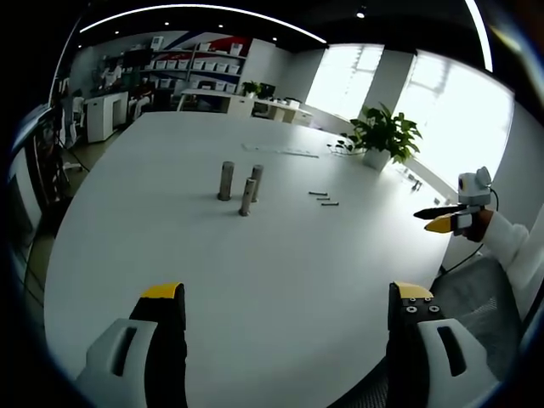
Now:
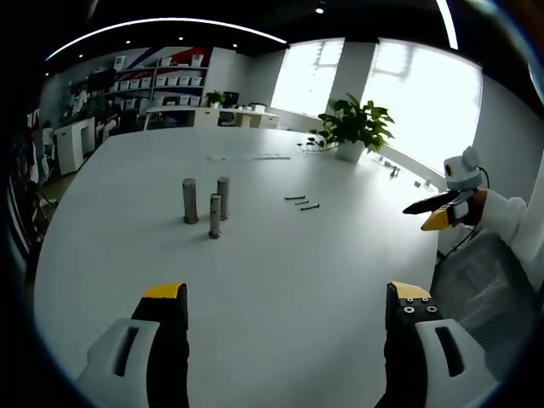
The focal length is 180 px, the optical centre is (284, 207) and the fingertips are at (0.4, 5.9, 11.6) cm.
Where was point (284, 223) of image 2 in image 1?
[305, 215]
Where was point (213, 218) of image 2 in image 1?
[245, 199]
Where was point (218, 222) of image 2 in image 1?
[249, 202]
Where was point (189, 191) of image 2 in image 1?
[226, 172]
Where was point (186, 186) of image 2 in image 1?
[225, 168]
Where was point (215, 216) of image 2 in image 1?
[247, 197]
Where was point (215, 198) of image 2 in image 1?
[251, 181]
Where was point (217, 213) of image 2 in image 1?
[250, 194]
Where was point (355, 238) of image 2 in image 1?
[367, 240]
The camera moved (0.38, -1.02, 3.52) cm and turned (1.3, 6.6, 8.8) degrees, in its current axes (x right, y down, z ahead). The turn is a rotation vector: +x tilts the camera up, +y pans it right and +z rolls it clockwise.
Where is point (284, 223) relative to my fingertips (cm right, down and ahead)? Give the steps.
Match in image 1: (305, 215)
Lens distortion: small
With the camera's turn undone = (305, 215) rotated by (-1.3, -6.6, -8.8) degrees = (286, 217)
Disparity in y = 217 - 223 = -6 px, too small to triangulate
Depth by eye ~ 30.0 cm
Right of the camera = (x - centre x) * depth / focal length = (284 - 284) * 30.0 / 180 = 0.0 cm
Down from the camera = (y - centre y) * depth / focal length = (223 - 207) * 30.0 / 180 = 2.7 cm
From the fingertips = (right, down, depth) - fingertips = (0.0, 2.7, 30.0) - (0.4, 5.9, 11.6) = (-0.4, -3.2, 18.4) cm
Between the fingers? no
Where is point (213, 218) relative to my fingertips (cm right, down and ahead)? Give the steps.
Match in image 1: (245, 199)
Lens distortion: too large to triangulate
Depth by eye ~ 21.9 cm
Right of the camera ~ -9.1 cm
Down from the camera ~ 1.4 cm
From the fingertips = (right, down, depth) - fingertips = (-9.1, 1.4, 21.9) - (0.4, 5.9, 11.6) = (-9.5, -4.5, 10.3) cm
Between the fingers? no
